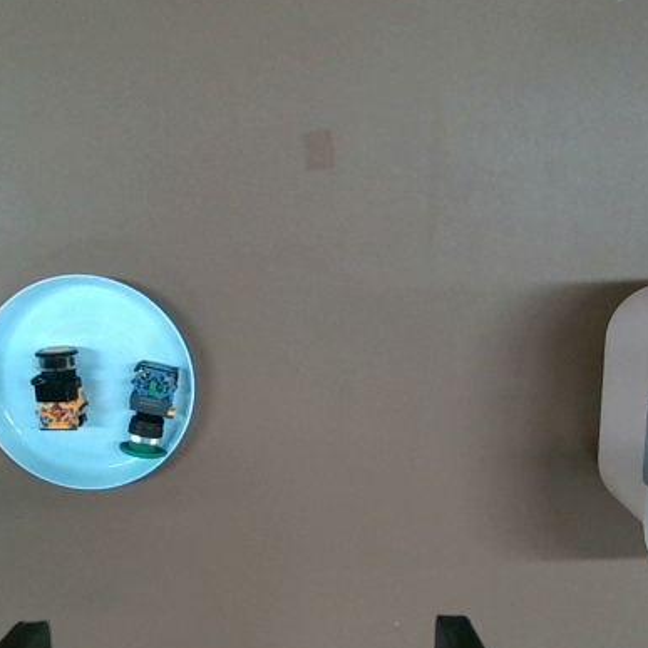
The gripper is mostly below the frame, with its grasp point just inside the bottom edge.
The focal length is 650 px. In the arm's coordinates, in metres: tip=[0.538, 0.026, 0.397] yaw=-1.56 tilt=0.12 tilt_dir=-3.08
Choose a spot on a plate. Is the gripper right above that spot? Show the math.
Plate: at (84, 310)
Spot straight below the gripper: (273, 359)
Error right in the picture ≈ -0.160 m
Error up in the picture ≈ 0.046 m
Picture right, in the arm's axes = (cos(yaw), sin(yaw)) = (cos(-1.56), sin(-1.56)) = (0.011, -1.000)
Picture up, in the arm's axes = (-sin(yaw), cos(yaw)) = (1.000, 0.011)
Move = error right · picture right + error up · picture up = -0.160 · (0.011, -1.000) + 0.046 · (1.000, 0.011) = (0.044, 0.161) m
New position = tip + move = (0.538, 0.026) + (0.044, 0.161) = (0.582, 0.187) m
Distance to move = √(0.044² + 0.161²) = 0.167 m
Lined up (within 0.02 m)? 0.167 ≥ 0.02, so no
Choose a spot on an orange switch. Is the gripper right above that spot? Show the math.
Orange switch: at (56, 390)
Spot straight below the gripper: (273, 359)
Error right in the picture ≈ -0.179 m
Error up in the picture ≈ -0.016 m
Picture right, in the arm's axes = (cos(yaw), sin(yaw)) = (cos(-1.56), sin(-1.56)) = (0.011, -1.000)
Picture up, in the arm's axes = (-sin(yaw), cos(yaw)) = (1.000, 0.011)
Move = error right · picture right + error up · picture up = -0.179 · (0.011, -1.000) + (-0.016) · (1.000, 0.011) = (-0.018, 0.179) m
New position = tip + move = (0.538, 0.026) + (-0.018, 0.179) = (0.520, 0.205) m
Distance to move = √((-0.018)² + 0.179²) = 0.180 m
Lined up (within 0.02 m)? 0.180 ≥ 0.02, so no
